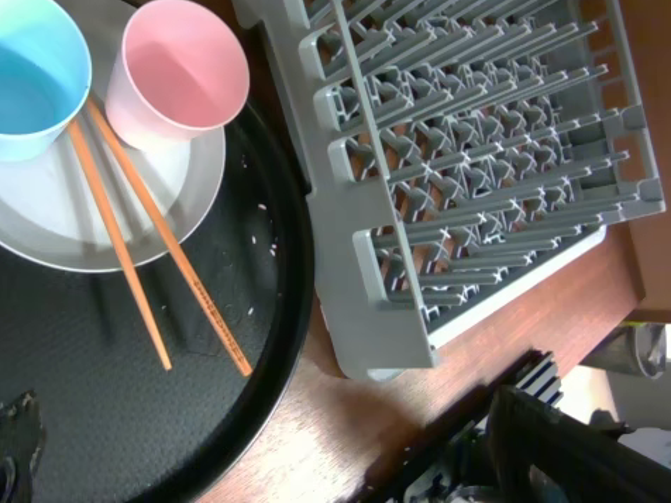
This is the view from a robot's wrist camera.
Input: Along the gripper's pointing direction, would the pink cup at (178, 85) lie beyond a 4 in advance?
Output: yep
Input: Where's the pink cup at (178, 85) relative to the claw, left or right?
Output: left
